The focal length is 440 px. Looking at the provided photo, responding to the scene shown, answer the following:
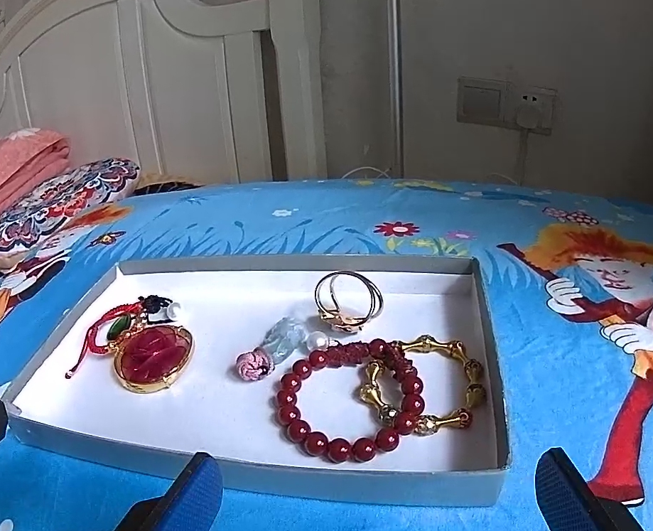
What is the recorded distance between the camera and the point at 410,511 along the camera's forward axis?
0.170 metres

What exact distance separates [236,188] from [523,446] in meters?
0.456

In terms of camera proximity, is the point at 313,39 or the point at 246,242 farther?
the point at 313,39

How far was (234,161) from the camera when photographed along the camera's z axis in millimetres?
959

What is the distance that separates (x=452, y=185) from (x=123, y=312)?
38.6cm

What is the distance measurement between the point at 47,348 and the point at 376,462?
0.237 metres

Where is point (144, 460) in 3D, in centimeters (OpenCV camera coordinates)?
(-9.3, 9.2, 18.9)

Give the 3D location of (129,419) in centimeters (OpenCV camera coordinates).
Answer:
(-12.2, 8.7, 23.5)

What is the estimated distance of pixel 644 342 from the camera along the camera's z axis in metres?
0.243

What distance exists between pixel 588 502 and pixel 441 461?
12.8cm

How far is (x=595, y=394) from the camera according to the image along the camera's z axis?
212 mm

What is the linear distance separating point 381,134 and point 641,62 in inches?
20.47

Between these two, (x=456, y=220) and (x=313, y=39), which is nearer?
(x=456, y=220)

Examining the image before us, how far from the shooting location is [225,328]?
0.297 meters

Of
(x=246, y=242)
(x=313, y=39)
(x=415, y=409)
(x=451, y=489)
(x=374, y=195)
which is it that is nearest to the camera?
(x=451, y=489)

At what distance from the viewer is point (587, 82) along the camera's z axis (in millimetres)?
629

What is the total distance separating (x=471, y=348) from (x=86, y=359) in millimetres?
268

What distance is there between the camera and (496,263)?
347 mm

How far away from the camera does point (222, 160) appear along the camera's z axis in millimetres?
968

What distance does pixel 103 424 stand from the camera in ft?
0.763

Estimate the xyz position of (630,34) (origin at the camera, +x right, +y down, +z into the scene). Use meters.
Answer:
(0.495, -0.435, 0.549)

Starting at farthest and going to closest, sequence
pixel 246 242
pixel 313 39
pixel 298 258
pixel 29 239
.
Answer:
pixel 313 39, pixel 29 239, pixel 246 242, pixel 298 258
